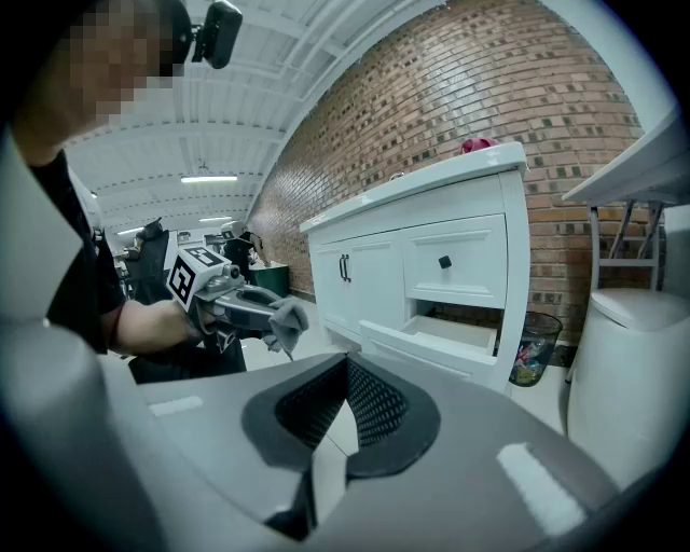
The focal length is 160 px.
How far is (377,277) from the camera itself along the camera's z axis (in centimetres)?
61.3

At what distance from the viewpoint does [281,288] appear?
266.5 centimetres

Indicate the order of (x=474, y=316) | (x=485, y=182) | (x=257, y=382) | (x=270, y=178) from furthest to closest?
(x=270, y=178), (x=474, y=316), (x=485, y=182), (x=257, y=382)

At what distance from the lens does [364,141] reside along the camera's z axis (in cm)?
109.0

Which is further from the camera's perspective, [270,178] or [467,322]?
[270,178]

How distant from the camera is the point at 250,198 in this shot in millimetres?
4889

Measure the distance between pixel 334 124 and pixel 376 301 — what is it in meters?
1.802

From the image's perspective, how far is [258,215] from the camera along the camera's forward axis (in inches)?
173.46

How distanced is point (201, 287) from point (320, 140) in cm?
206.4

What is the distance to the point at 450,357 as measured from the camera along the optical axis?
0.751 feet

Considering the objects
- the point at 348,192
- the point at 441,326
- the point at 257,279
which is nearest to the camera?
the point at 441,326

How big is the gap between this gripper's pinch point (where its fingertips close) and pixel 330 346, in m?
1.063

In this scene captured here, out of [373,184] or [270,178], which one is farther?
[270,178]

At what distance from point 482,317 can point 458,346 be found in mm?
510

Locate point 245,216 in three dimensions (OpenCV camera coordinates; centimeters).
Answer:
(-420.3, -243.3, 581.5)

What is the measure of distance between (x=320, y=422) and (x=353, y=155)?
62.89 inches

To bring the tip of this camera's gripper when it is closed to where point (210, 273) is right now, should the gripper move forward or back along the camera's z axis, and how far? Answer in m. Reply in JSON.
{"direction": "forward", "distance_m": 0.080}

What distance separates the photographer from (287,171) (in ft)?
7.656

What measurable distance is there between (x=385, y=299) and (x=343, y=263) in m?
0.265

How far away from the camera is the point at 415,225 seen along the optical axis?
459 millimetres

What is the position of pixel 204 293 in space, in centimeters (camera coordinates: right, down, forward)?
(-19.3, 2.5, 17.6)

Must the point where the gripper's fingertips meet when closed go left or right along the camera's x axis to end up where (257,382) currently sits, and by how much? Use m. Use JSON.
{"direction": "left", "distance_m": 0.036}

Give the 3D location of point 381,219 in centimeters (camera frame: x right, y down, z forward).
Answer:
(11.8, -19.9, 55.3)

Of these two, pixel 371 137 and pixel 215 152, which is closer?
pixel 371 137

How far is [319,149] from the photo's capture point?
157.2cm

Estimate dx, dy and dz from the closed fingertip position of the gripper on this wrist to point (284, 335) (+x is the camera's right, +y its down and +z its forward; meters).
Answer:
(-0.069, 0.019, 0.074)

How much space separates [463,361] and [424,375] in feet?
0.716
